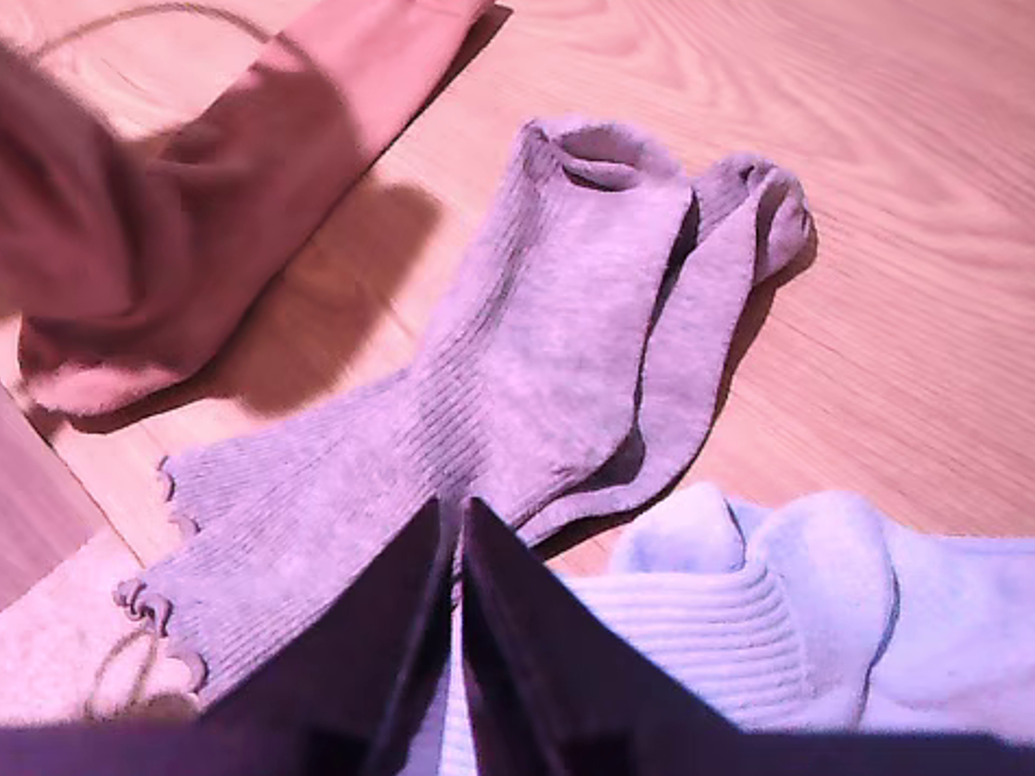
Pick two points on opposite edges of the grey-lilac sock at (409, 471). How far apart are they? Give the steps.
Real size ≈ 21.9 cm
Edge pixels: (214, 695), (676, 167)
Apparent size = √((676 − 214)² + (695 − 167)²) = 702 px
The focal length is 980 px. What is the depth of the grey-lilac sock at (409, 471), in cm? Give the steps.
Depth = focal length × real size ÷ apparent size = 980 × 21.9 ÷ 702 = 30.6 cm
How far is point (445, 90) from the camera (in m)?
0.416
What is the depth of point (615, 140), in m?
0.336
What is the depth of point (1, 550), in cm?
119.5
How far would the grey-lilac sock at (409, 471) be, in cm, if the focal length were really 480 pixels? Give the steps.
Depth = focal length × real size ÷ apparent size = 480 × 21.9 ÷ 702 = 15.0 cm
